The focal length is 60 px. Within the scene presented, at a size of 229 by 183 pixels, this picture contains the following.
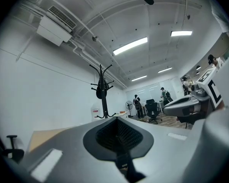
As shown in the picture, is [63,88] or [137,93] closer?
[63,88]

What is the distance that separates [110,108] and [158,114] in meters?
2.230

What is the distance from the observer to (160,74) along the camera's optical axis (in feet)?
13.709

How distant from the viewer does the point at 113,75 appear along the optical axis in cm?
293.2

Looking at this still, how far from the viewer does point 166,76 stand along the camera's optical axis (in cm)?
388.5

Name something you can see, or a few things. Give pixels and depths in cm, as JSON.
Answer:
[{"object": "coat rack", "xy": [103, 94], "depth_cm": 65.3}]

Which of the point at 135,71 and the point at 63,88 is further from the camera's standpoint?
the point at 135,71

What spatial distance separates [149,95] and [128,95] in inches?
68.07

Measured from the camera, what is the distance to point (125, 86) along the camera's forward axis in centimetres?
493.8

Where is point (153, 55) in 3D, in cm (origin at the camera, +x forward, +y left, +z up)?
(290.3, -248.7, 228.1)

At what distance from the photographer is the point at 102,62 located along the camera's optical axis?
2.745 metres

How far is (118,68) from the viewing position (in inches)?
151.48

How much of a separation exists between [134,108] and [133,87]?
6.275ft

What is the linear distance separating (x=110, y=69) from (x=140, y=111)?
11.427ft

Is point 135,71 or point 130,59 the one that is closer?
point 130,59

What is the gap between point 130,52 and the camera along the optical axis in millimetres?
2650

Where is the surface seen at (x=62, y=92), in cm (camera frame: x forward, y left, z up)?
(116.0, 130.2, -2.7)

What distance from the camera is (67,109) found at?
1190 millimetres
